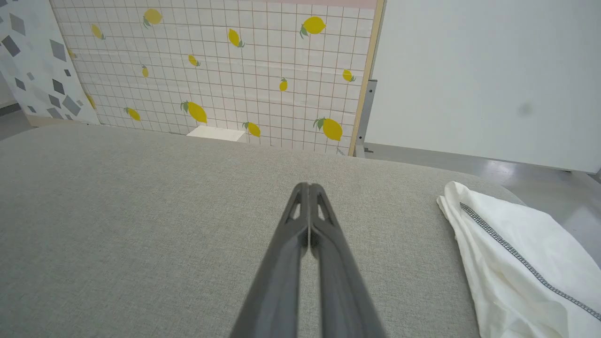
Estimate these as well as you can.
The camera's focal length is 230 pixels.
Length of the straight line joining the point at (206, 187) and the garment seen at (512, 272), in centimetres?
My estimate is 37 cm.

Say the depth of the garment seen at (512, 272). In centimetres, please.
Depth: 22 cm.

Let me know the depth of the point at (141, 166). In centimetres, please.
That's 38 cm.

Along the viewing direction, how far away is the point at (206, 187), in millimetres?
Somewhere near 343 mm.

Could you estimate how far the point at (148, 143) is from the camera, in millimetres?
The depth is 452 mm.

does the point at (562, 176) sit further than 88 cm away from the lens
yep

